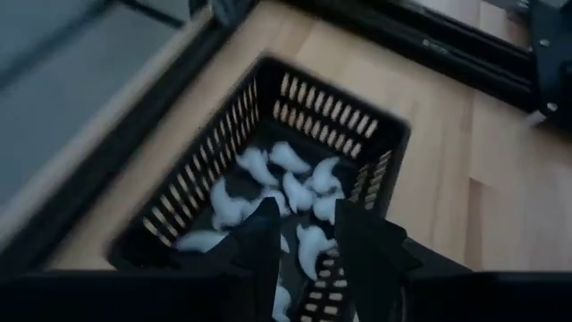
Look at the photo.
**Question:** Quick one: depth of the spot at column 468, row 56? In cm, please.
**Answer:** 30.4 centimeters.

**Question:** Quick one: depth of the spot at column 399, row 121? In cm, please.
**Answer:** 19.2 centimeters.

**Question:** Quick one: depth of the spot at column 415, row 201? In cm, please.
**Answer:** 22.9 centimeters.

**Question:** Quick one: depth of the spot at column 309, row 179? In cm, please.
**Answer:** 21.5 centimeters.

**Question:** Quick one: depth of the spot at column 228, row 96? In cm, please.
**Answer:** 17.9 centimeters.

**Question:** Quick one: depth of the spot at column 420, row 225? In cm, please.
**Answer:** 22.0 centimeters.

